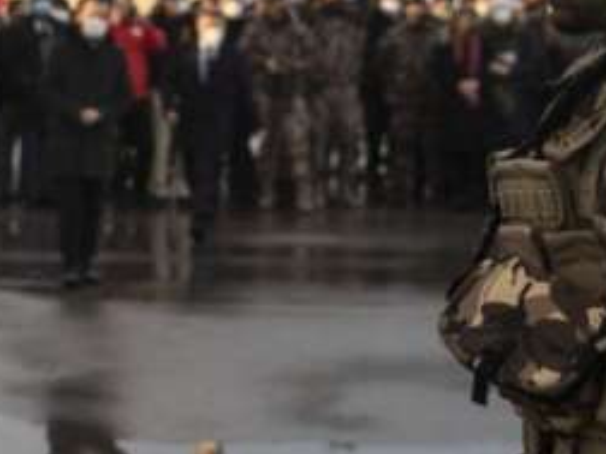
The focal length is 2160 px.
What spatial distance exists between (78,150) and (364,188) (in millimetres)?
9500

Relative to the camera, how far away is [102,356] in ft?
37.7

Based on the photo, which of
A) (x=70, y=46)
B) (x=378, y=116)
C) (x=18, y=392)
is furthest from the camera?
(x=378, y=116)

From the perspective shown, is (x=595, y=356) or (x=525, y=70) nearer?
(x=595, y=356)

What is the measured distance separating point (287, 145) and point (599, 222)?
18.6m

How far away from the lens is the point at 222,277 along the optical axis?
50.5ft

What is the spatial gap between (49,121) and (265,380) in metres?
4.46

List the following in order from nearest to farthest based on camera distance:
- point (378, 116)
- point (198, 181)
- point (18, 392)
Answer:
point (18, 392), point (198, 181), point (378, 116)

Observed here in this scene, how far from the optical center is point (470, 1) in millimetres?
23211

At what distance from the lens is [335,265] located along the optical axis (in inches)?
644

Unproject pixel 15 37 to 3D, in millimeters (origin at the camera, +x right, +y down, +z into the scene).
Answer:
(-2782, -1845, 20793)

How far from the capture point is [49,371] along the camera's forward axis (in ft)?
36.0

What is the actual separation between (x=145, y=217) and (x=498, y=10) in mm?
5572

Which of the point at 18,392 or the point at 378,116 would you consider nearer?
the point at 18,392

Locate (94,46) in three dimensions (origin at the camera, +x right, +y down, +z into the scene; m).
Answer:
(-1.46, -1.27, 15.09)

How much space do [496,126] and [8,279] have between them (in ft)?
24.7

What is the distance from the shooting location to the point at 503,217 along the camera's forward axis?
3407mm

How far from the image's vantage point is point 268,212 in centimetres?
2171

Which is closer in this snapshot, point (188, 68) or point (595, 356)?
point (595, 356)

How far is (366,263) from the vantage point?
54.2 ft

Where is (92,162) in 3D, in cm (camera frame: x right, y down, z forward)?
(-140, -43, 1432)

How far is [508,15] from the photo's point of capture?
2343 cm

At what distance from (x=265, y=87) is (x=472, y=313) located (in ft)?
59.9
